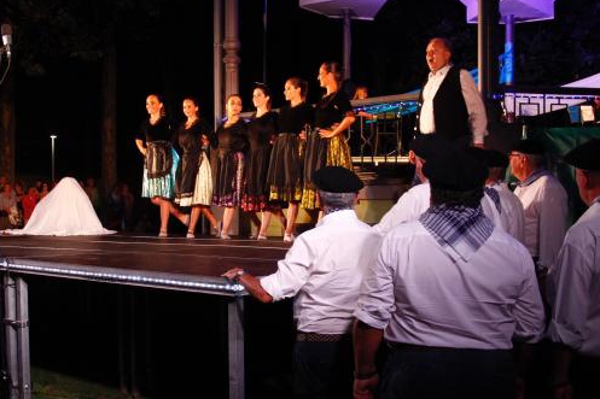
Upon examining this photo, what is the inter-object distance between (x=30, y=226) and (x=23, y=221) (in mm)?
7520

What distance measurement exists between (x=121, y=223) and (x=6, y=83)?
5076mm

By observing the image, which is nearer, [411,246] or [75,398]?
[411,246]

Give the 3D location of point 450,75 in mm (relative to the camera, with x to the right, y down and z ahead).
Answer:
(1349, -1110, 7400)

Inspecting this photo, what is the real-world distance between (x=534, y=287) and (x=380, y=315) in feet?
2.18

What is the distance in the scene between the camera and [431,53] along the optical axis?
7.39 m

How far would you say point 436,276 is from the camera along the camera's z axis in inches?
132

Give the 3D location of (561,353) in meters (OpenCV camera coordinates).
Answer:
(1.23, 0.73, 3.86)

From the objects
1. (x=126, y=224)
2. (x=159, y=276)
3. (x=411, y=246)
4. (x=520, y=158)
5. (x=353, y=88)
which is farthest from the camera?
(x=126, y=224)

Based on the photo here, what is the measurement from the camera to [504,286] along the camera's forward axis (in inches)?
133

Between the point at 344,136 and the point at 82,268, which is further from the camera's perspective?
the point at 344,136

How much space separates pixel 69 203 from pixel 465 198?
1008cm

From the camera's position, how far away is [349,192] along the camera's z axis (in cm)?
458

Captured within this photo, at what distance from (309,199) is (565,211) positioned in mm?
3170

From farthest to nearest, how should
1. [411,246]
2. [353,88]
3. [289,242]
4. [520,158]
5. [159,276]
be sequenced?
[353,88], [289,242], [520,158], [159,276], [411,246]

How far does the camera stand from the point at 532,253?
6.89 m

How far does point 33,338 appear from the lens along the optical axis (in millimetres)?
11769

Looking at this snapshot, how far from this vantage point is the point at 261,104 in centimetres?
975

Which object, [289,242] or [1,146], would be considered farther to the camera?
[1,146]

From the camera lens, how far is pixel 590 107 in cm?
1351

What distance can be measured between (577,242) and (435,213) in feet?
2.89

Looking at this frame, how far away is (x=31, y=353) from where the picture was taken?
10.8 m

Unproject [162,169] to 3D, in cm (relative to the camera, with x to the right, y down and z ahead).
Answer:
(-186, -41, 1116)
